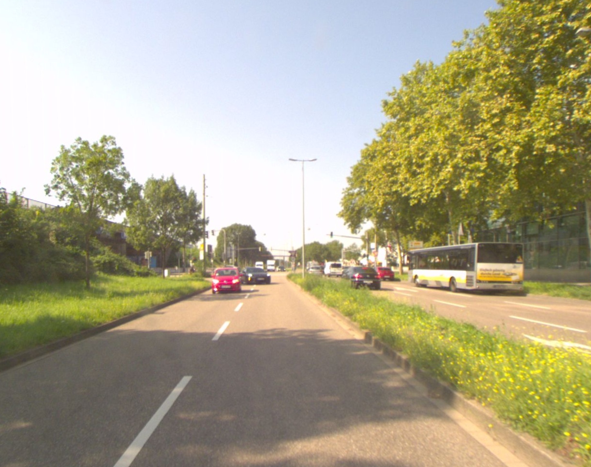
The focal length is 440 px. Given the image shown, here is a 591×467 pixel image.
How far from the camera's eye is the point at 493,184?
25471 mm

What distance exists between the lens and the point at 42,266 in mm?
19900

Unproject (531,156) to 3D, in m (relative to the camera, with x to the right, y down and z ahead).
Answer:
(10.09, -3.21, 20.39)

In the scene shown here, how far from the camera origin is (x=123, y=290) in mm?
21619

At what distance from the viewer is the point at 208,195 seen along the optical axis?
181ft

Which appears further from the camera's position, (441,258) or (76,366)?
(441,258)

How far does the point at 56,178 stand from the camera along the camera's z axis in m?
20.2

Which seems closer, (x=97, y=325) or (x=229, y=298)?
(x=97, y=325)

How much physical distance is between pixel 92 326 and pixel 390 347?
723 cm

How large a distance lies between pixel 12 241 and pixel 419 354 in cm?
1856

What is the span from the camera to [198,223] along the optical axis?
34.7 metres

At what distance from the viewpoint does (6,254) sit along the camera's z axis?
19.1 m

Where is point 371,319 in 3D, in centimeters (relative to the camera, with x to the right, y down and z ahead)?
(178, 208, 1056)

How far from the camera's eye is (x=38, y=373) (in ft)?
22.1

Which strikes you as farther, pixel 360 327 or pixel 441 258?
pixel 441 258

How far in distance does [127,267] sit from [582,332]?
29034 mm

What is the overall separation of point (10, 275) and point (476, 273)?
2248 centimetres

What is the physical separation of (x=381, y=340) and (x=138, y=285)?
21523 millimetres

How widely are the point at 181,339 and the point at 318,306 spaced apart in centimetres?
779

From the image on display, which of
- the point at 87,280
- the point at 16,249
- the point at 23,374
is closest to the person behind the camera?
the point at 23,374

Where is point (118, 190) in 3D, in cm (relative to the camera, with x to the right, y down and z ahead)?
(-798, -188, 1915)

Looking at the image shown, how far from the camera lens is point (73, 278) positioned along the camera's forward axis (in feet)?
75.0

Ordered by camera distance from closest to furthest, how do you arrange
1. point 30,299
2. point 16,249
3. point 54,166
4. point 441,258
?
point 30,299, point 16,249, point 54,166, point 441,258
